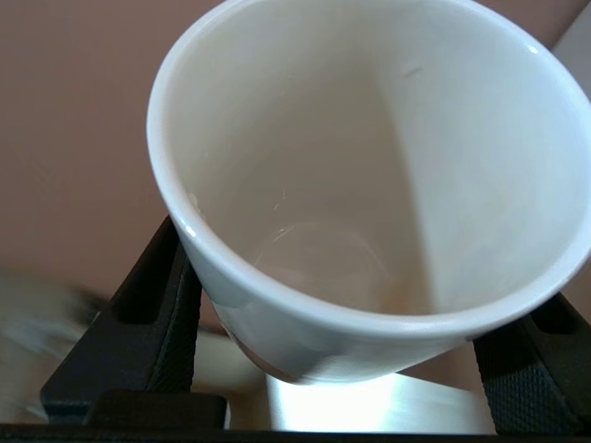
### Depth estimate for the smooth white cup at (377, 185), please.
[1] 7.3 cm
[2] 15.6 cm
2

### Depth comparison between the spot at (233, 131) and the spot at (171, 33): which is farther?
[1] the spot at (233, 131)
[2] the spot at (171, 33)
2

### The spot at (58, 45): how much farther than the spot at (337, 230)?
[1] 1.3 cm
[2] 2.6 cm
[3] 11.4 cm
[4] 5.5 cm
3

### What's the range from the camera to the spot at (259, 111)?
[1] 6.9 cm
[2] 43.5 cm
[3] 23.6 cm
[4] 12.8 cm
4

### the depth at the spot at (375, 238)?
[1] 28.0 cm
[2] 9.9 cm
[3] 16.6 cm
3

